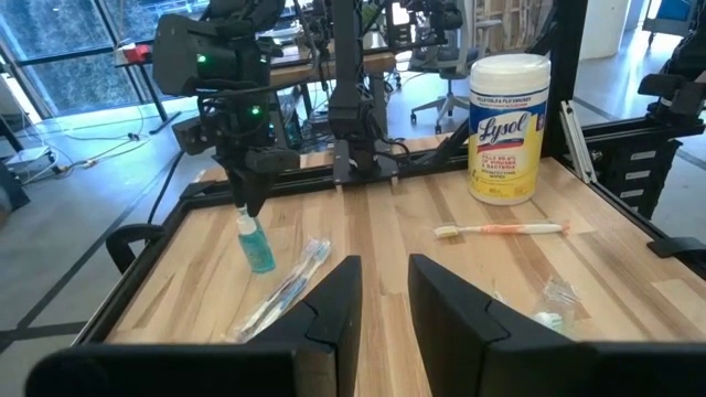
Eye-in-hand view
Prompt: Which way should I jog the tool to line it up with the bottle near (x=254, y=240), left or right?
Response: Left.

Prompt: How far past the fingertips, in the pointing direction, is the bottle near (x=254, y=240)?
Response: 348mm.

